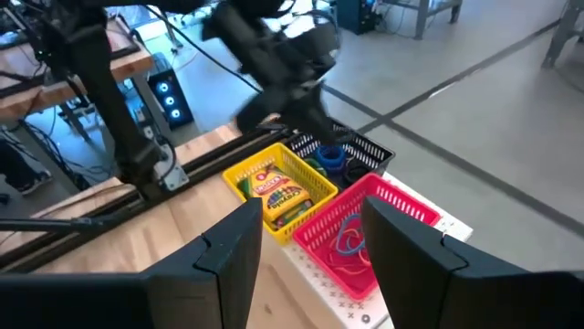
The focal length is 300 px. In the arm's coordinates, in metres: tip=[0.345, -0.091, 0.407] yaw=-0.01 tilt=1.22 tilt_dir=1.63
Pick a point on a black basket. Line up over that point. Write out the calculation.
Black basket: at (345, 152)
Where the gripper would land: below the image
Offset right in the image ≈ 0.038 m
Offset up in the image ≈ 0.346 m
Image right, in the arm's axes = (cos(yaw), sin(yaw)) = (cos(-0.01), sin(-0.01)) = (1.000, -0.010)
Image up, in the arm's axes = (-sin(yaw), cos(yaw)) = (0.010, 1.000)
Move = offset right · image right + offset up · image up = 0.038 · (1.000, -0.010) + 0.346 · (0.010, 1.000) = (0.041, 0.346) m
Goal = tip + move = (0.345, -0.091) + (0.041, 0.346) = (0.386, 0.255) m
Length of the move = √(0.041² + 0.346²) = 0.348 m
Lined up to begin with (within 0.02 m)? 0.348 ≥ 0.02, so no
